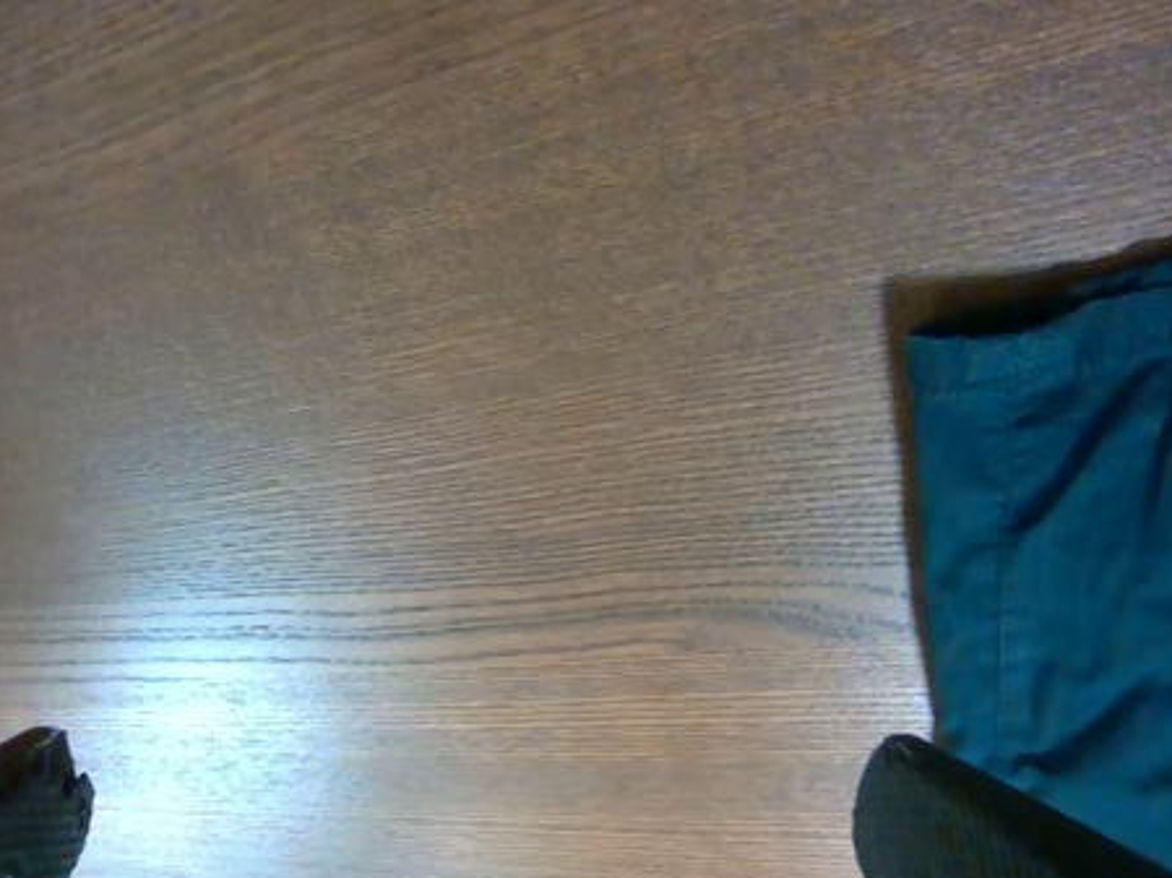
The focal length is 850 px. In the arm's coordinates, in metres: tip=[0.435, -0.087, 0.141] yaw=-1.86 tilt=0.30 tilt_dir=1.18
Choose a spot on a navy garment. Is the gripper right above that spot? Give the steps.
Navy garment: pixel (1110, 420)
Going straight down, the gripper lands at: (636, 391)
Error right in the picture ≈ 0.107 m
Error up in the picture ≈ 0.006 m (as if seen from straight overhead; perspective puts the point's pixel below the landing spot)
Picture right, in the arm's axes = (cos(yaw), sin(yaw)) = (cos(-1.86), sin(-1.86)) = (-0.285, -0.958)
Picture up, in the arm's axes = (-sin(yaw), cos(yaw)) = (0.958, -0.285)
Move = error right × picture right + error up × picture up = 0.107 × (-0.285, -0.958) + 0.006 × (0.958, -0.285) = (-0.025, -0.104) m
Goal = tip + move = (0.435, -0.087) + (-0.025, -0.104) = (0.410, -0.191) m
Distance to move = √((-0.025)² + (-0.104)²) = 0.107 m
Lined up (within 0.02 m)? 0.107 ≥ 0.02, so no
